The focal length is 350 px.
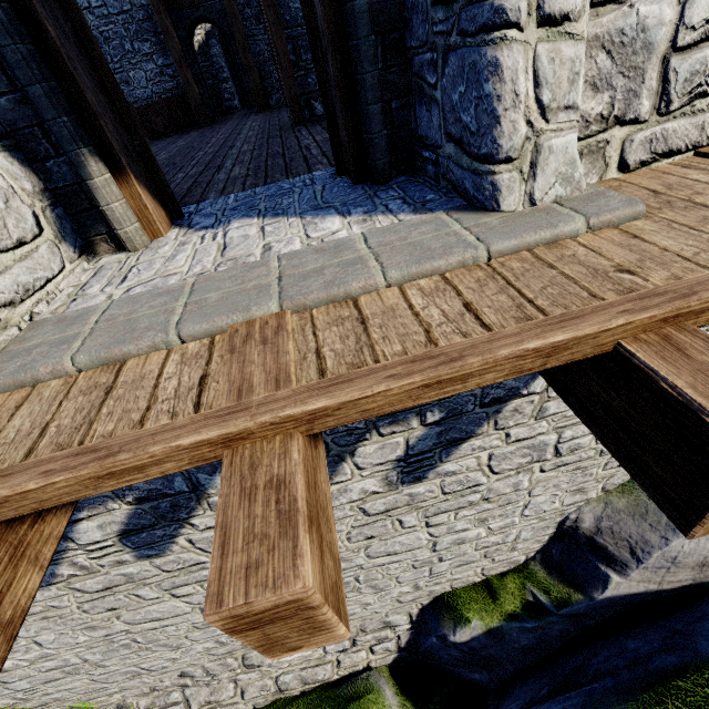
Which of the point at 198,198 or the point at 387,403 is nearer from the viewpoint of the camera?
the point at 387,403

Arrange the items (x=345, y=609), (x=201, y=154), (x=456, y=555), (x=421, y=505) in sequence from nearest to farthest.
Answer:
(x=345, y=609)
(x=421, y=505)
(x=456, y=555)
(x=201, y=154)

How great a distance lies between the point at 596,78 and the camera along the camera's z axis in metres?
1.91

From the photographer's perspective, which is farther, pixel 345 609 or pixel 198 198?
pixel 198 198

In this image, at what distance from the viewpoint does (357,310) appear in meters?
1.69

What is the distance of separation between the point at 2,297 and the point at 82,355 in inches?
31.5

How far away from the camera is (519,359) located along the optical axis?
4.18ft

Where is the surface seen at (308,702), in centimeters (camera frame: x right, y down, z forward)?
(-93, 708, 720)

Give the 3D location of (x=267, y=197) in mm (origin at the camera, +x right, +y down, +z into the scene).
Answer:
(-818, -1474, 3334)

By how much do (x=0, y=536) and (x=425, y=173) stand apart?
3.29 metres

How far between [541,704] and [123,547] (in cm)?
634

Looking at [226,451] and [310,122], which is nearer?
[226,451]

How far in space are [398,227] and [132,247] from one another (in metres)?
2.17

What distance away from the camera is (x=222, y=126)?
10.9m

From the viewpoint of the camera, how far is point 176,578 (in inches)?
176

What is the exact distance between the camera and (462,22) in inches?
67.9

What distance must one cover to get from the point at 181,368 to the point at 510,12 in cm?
212

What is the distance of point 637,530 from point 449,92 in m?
6.14

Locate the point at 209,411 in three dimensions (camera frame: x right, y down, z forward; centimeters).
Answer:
(-53, 21, 131)

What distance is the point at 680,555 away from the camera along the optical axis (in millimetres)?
4934

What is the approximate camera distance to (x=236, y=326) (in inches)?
68.4

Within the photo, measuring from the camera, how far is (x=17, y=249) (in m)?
2.21

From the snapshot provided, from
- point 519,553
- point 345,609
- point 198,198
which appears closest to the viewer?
point 345,609
